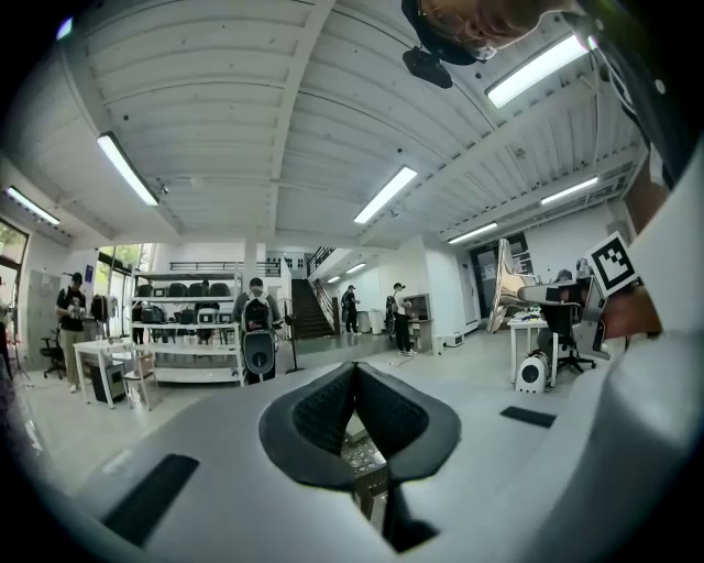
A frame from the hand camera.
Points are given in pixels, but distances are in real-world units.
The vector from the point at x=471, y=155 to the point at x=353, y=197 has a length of 1.8 meters.
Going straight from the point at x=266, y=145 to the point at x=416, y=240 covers 3.6 meters.
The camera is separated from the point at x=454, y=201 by 2.7 meters.
